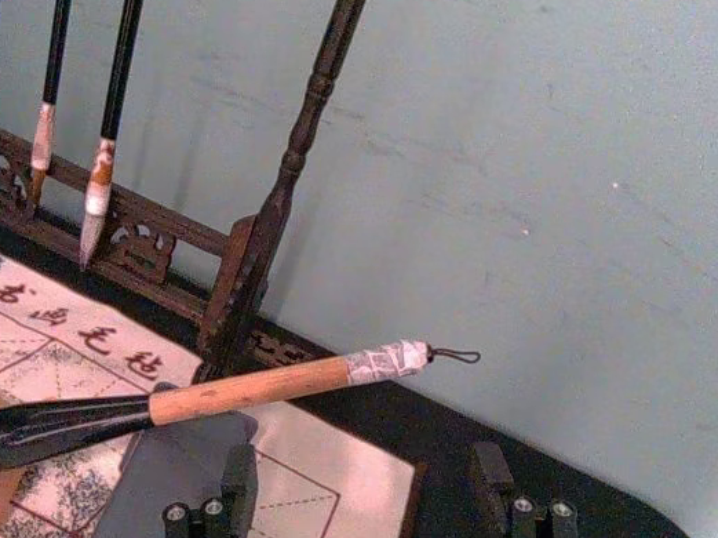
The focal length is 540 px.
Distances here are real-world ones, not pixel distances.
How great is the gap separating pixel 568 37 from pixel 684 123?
0.090 meters

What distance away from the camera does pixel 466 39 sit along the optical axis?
361mm

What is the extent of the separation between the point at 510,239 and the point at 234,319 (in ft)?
0.676

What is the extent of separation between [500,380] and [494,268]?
0.309 feet

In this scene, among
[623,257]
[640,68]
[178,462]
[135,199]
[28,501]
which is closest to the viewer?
[178,462]

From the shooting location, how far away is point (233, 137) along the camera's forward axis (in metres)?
0.423

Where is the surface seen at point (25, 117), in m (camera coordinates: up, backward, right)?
(0.132, -0.464, -0.291)

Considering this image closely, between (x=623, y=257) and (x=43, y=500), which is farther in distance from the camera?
(x=623, y=257)

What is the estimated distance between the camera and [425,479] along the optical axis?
13.96 inches

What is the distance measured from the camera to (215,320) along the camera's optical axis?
0.307 metres

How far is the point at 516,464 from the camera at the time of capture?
1.344 feet

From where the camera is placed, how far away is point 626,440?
0.425 m

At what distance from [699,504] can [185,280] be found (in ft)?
1.482

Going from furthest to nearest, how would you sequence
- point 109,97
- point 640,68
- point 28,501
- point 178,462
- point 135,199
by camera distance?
point 640,68 > point 135,199 > point 109,97 > point 28,501 > point 178,462

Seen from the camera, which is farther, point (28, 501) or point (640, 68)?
point (640, 68)

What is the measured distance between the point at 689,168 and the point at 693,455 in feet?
0.724

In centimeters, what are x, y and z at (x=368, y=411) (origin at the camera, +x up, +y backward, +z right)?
(-10.6, -39.9, 0.7)

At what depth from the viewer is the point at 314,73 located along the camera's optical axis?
10.55 inches

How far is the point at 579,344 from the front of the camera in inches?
16.10

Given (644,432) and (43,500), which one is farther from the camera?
(644,432)

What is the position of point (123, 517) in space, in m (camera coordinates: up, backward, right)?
(-0.088, -0.184, -0.083)

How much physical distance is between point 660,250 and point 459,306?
0.467 ft

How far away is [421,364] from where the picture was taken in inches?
8.70
